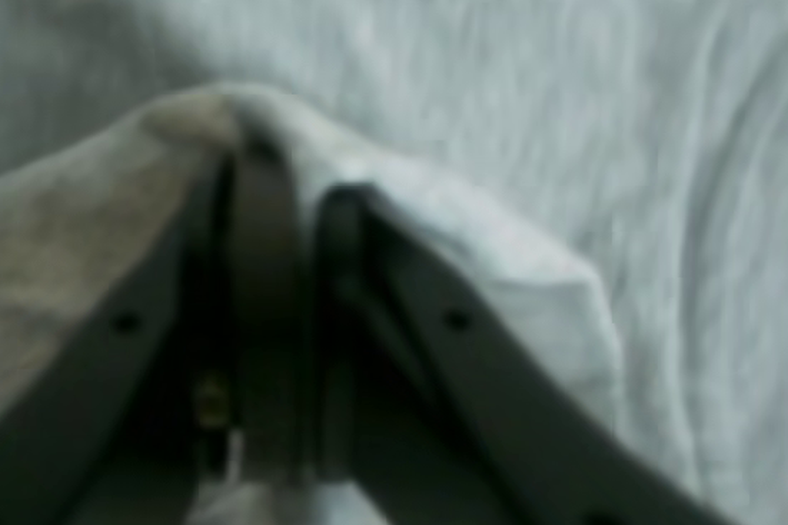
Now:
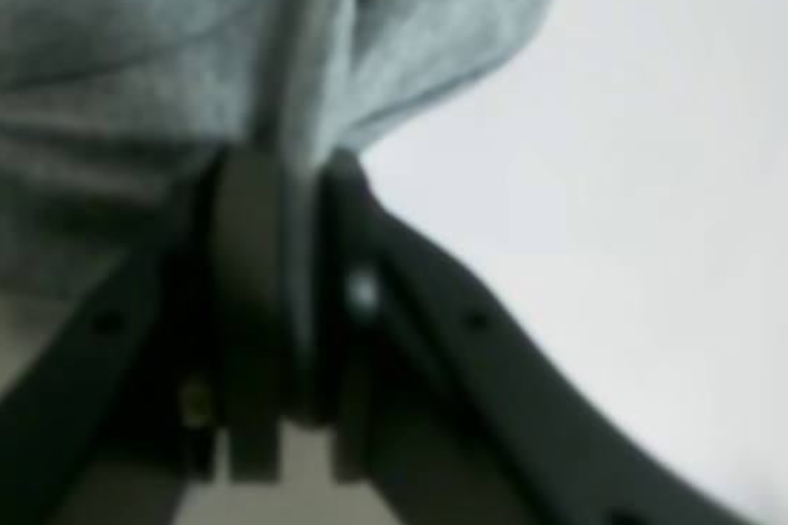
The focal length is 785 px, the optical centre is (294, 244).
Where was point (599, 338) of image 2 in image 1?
out of view
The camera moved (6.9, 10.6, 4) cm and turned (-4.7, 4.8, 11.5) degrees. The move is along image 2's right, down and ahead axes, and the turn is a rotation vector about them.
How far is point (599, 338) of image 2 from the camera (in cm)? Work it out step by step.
Match in image 1: out of view, so can't triangulate
Depth by eye ≈ 11.5 cm
